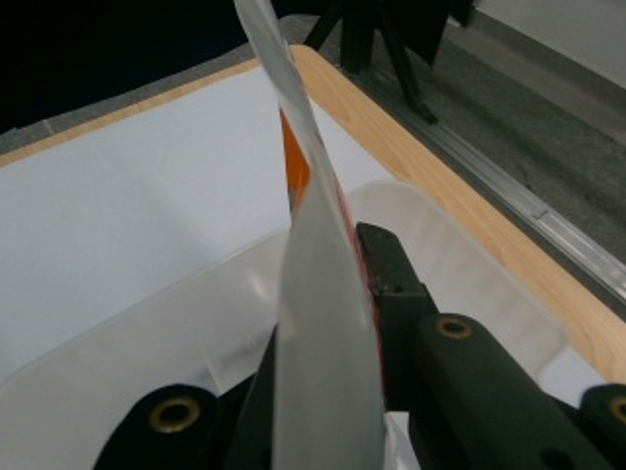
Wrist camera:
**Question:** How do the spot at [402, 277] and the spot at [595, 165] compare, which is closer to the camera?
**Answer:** the spot at [402, 277]

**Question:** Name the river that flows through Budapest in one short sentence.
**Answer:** The Danube flows through Budapest.

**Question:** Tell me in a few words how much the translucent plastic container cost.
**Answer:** Can't tell from the photo.

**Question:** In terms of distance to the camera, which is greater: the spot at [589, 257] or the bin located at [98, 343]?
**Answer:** the spot at [589, 257]

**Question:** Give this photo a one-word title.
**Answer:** Grasp

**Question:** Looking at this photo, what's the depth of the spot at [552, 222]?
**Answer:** ~113 centimeters

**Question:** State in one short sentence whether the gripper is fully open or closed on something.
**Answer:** The gripper appears to be closed on a thin, whitish item.

